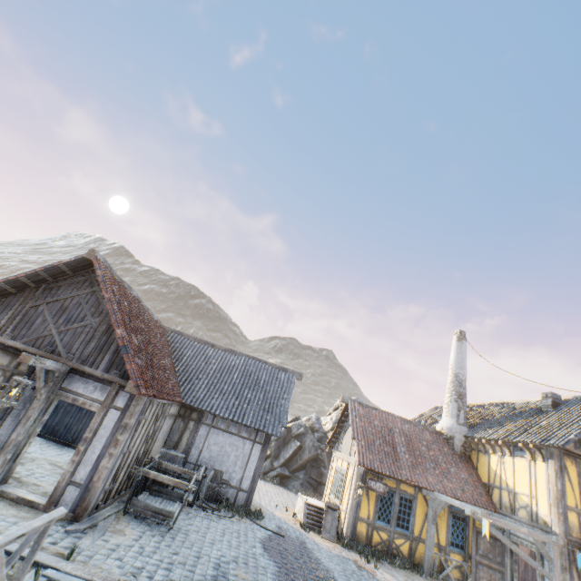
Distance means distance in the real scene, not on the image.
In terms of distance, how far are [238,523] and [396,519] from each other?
6.97 meters

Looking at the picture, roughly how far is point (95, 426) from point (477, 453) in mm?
17103

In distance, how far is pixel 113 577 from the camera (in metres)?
5.23

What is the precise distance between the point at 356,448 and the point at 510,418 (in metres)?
8.40

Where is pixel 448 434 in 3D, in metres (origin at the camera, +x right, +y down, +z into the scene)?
(8.56, 7.82, 15.78)

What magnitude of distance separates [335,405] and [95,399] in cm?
2053

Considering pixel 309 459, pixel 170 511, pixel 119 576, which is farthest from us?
pixel 309 459

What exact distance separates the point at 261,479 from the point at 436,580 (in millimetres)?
10842

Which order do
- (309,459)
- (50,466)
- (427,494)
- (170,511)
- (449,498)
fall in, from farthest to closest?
(309,459), (427,494), (449,498), (50,466), (170,511)

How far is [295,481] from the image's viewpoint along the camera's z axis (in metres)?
19.5

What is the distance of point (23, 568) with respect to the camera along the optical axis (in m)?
4.08

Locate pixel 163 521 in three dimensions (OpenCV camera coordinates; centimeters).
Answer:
(-347, 633, 795)

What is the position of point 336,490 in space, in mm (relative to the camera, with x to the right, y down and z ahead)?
(2265, 9889, 14352)

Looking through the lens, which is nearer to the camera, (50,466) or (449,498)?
(50,466)

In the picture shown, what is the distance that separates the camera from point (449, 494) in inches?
501

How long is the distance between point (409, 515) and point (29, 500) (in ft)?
44.4

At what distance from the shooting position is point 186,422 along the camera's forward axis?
489 inches

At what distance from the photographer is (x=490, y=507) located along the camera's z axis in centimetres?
1280

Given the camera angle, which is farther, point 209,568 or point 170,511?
point 170,511

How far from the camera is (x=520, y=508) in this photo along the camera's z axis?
469 inches

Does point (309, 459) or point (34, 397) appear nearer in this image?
point (34, 397)

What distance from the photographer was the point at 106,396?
25.2 feet

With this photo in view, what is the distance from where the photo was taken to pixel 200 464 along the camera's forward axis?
1170 centimetres
